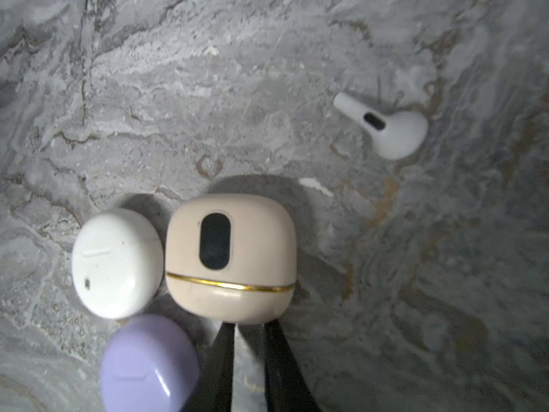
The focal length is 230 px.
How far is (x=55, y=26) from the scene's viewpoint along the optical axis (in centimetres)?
14.2

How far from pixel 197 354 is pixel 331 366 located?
61mm

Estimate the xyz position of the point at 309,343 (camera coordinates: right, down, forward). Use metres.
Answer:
(0.013, 0.051, 0.095)

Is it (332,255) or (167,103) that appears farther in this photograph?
(167,103)

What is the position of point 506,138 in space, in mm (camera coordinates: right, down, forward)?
(73, -20, 81)

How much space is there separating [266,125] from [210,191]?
39 millimetres

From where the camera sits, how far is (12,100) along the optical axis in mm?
153

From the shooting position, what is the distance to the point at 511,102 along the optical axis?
81 mm

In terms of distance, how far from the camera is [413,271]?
87mm

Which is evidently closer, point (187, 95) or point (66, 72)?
point (187, 95)

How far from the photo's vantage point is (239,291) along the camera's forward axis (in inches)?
3.07

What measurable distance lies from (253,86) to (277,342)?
0.322 feet

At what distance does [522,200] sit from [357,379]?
3.06 inches

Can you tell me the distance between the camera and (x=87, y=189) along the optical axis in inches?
5.10

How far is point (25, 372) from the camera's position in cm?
14.0

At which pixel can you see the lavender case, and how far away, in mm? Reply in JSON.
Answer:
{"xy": [150, 363], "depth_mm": 91}

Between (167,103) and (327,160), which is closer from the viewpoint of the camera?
(327,160)

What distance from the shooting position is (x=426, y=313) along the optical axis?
0.086 m

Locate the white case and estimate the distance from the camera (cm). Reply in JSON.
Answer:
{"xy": [116, 262], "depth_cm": 9.7}

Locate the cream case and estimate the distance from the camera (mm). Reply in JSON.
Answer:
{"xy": [230, 257], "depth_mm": 79}

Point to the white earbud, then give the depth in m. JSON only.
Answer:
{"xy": [385, 124], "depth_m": 0.077}
